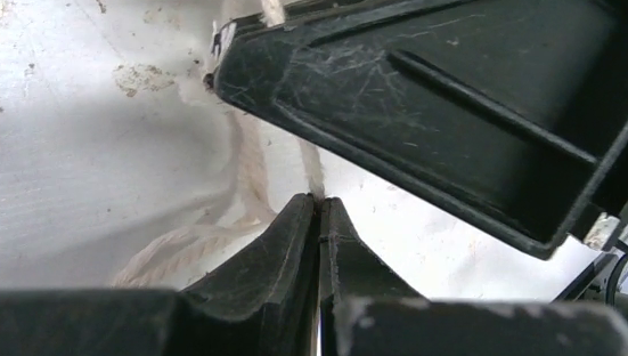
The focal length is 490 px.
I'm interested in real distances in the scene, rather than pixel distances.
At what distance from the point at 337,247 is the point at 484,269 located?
0.932 ft

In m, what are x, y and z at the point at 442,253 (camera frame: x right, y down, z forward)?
(0.082, 0.048, 0.313)

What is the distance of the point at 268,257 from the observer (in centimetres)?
9.5

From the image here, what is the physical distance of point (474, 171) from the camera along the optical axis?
0.107 m

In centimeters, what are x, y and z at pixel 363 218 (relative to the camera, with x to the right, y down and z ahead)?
(2.6, 2.1, 25.8)

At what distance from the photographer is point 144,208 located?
0.580 ft

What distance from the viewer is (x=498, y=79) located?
10.1 centimetres

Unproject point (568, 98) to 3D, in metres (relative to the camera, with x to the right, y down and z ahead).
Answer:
(0.054, -0.017, 0.102)

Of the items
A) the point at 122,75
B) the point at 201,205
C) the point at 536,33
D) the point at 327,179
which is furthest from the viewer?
the point at 327,179

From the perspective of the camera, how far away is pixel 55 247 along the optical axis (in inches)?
6.23

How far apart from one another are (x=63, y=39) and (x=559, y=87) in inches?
5.59

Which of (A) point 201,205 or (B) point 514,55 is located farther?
(A) point 201,205

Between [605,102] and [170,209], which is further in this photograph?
[170,209]

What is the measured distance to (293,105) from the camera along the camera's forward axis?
9.9 cm

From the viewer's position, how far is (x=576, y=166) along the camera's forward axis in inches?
4.07

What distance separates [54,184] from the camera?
15.6 cm

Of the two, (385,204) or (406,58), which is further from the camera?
(385,204)

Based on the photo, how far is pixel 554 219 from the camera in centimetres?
10.6

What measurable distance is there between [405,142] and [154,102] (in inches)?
4.15

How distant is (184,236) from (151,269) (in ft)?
0.053

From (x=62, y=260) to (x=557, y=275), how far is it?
42.5 centimetres

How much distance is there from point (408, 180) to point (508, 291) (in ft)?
1.057

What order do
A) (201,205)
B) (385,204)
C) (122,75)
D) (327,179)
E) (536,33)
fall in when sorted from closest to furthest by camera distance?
(536,33) → (122,75) → (201,205) → (327,179) → (385,204)
